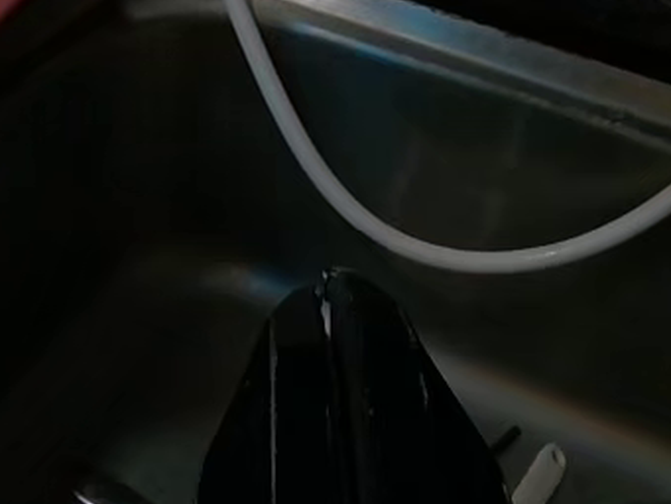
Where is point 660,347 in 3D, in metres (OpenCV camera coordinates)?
(0.157, 0.045, 0.409)

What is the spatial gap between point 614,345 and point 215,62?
0.243 metres

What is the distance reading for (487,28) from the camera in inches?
13.99

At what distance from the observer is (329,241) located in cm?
42.5

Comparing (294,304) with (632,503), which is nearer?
(294,304)

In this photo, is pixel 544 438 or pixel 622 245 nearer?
pixel 622 245

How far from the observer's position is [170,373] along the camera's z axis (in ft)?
1.403

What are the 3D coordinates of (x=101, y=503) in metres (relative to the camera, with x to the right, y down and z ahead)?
(-0.112, 0.120, 0.383)

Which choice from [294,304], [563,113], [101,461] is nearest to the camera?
[294,304]

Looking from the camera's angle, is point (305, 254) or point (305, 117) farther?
point (305, 254)

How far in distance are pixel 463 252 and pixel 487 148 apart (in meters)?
0.049

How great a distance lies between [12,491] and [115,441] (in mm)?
53

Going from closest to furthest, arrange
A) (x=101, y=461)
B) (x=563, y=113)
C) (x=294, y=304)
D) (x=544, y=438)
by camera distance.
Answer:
1. (x=294, y=304)
2. (x=563, y=113)
3. (x=101, y=461)
4. (x=544, y=438)

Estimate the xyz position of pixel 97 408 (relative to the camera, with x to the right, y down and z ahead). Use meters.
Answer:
(-0.122, 0.080, 0.406)

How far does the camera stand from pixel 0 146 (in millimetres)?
308

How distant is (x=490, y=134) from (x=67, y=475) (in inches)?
10.15

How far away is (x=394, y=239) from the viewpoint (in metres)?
0.373

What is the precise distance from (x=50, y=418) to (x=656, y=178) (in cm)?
30.5

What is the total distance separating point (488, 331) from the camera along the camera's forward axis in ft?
1.420

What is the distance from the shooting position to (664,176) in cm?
35.4

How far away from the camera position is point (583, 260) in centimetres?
38.8

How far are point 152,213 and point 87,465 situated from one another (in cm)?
13.1

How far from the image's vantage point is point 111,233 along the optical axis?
1.339 ft
